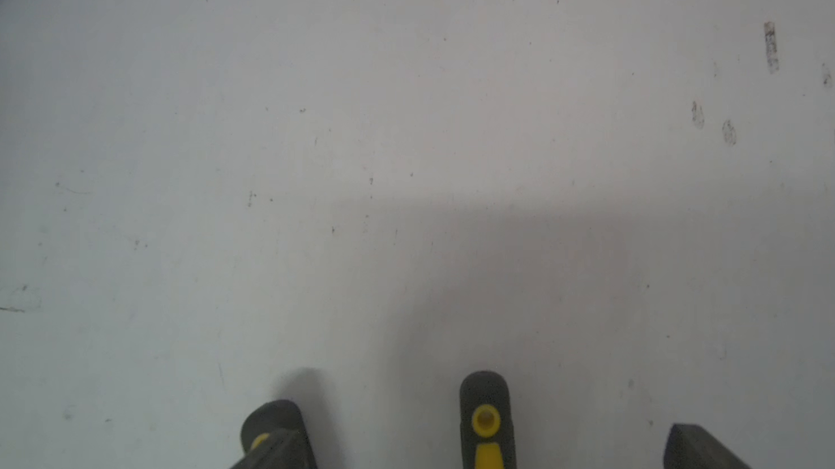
Teleop question: on the wrist feed, do I drive up or down to aim at the centred loose file at pixel (487, 462)?
Down
For alignment with the centred loose file at pixel (487, 462), what lateral step should the arm take?
Right: 0.5cm
What distance along the pointing axis separates the jaws from the centred loose file at pixel (487, 462)?
0.5cm
